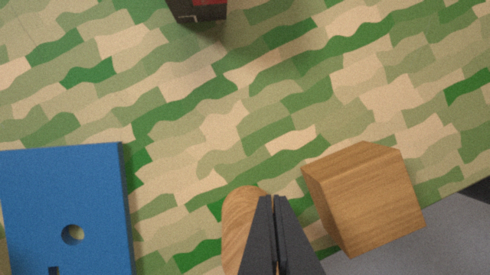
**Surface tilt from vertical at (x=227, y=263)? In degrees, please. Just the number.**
90

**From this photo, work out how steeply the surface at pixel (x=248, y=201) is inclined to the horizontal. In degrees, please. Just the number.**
90

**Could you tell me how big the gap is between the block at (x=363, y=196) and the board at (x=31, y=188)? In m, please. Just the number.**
0.116

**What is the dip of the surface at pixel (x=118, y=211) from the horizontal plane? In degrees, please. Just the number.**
0

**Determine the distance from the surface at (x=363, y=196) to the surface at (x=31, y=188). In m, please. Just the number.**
0.199

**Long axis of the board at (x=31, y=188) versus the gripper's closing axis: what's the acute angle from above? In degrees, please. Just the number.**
87

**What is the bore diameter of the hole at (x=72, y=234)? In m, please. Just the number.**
0.014

